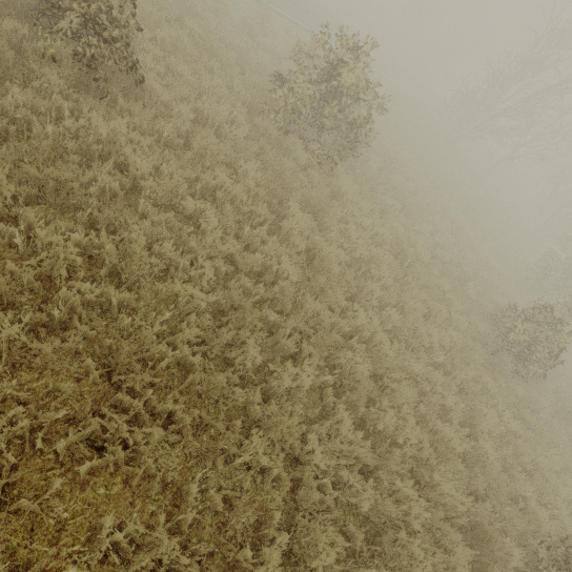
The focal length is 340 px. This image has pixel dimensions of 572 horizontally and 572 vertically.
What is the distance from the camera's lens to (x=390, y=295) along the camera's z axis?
24.4ft

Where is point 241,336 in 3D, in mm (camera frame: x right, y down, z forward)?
(-620, 705, 4646)

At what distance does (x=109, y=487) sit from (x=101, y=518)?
12.2 inches

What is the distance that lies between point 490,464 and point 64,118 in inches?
389

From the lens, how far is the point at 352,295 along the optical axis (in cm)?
760

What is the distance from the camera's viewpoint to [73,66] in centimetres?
545

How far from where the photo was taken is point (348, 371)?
5803 millimetres

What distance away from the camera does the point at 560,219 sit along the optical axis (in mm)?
25041

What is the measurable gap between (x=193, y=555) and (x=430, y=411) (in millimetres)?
4953

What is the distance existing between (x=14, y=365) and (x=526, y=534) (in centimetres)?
816

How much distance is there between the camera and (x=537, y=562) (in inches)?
232

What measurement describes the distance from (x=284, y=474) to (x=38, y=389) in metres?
2.89

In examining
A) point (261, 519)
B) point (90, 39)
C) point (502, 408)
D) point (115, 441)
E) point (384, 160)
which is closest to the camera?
point (115, 441)

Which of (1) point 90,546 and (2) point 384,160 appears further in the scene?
(2) point 384,160

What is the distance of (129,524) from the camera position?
3.20 meters

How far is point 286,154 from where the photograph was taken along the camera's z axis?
28.1 feet

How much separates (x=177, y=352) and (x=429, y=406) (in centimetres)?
507

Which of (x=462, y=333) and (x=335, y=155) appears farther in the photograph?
(x=335, y=155)

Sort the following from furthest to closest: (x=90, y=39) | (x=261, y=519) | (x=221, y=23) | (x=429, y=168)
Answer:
(x=429, y=168) > (x=221, y=23) > (x=90, y=39) > (x=261, y=519)

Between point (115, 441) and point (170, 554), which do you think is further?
point (115, 441)

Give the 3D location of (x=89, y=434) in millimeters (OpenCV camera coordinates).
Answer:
(-1943, 1473, 3304)

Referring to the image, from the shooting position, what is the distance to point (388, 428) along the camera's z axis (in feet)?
17.6

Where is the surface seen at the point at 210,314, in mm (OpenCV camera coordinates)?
(-1130, 433, 5038)
